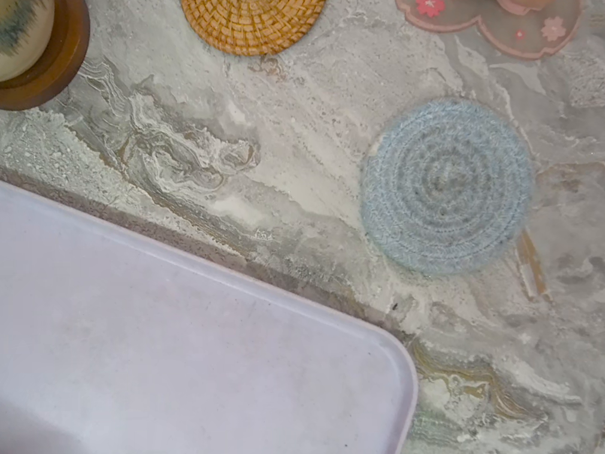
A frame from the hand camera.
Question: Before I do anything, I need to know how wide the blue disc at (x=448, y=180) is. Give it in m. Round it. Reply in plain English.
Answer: In reality, the blue disc at (x=448, y=180) is 0.10 m wide.

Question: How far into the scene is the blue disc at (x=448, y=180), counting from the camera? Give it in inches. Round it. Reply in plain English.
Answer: The z-distance from the camera to the blue disc at (x=448, y=180) is 10 in.

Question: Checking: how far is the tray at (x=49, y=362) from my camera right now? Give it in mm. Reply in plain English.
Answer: From the lens, the tray at (x=49, y=362) is about 276 mm away.

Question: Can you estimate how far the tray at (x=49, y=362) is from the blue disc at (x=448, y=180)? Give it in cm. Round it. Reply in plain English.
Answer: Between the blue disc at (x=448, y=180) and the tray at (x=49, y=362), the distance is 29 cm.

